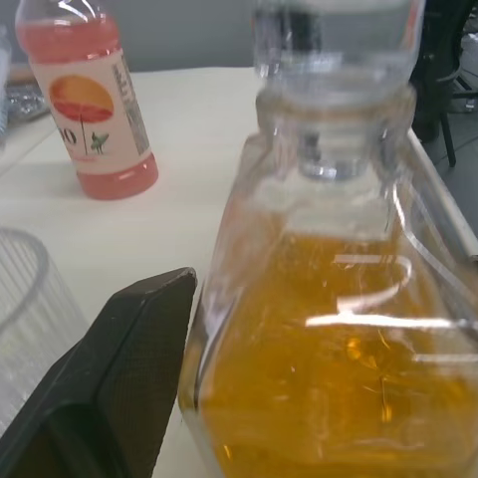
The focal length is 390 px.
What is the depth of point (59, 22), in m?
0.25
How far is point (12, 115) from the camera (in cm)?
43.5
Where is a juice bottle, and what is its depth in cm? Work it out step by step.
Location: (70, 39)
Endpoints: (50, 109), (128, 75)
Apparent span = √((128 - 50)² + (109 - 75)²) = 85 px
True span ≈ 5.9 cm
Distance = focal length × true span / apparent span = 390 × 5.9 / 85 = 27.1 cm
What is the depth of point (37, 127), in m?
0.44
